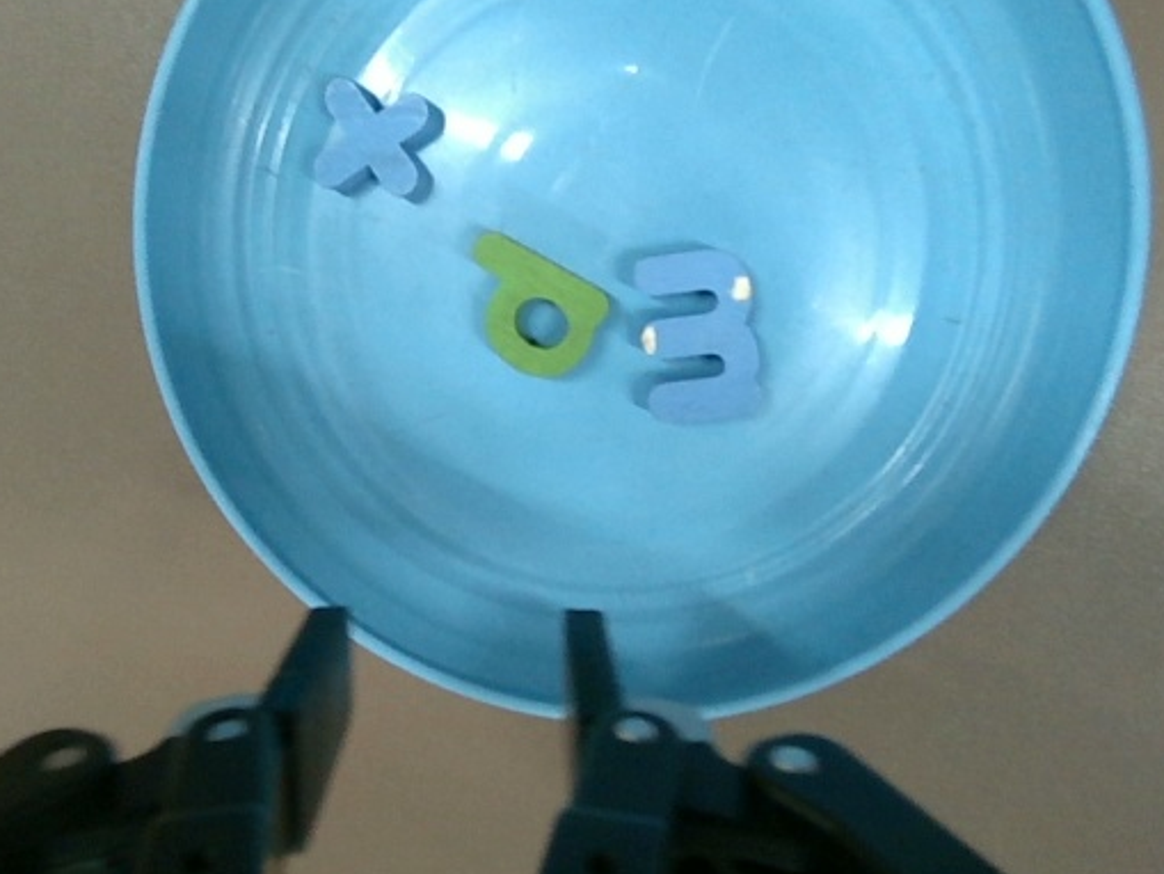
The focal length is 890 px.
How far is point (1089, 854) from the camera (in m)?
0.21
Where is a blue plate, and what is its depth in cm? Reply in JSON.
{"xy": [799, 37], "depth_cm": 18.3}
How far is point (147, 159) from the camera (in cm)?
18.2
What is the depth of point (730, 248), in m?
0.19
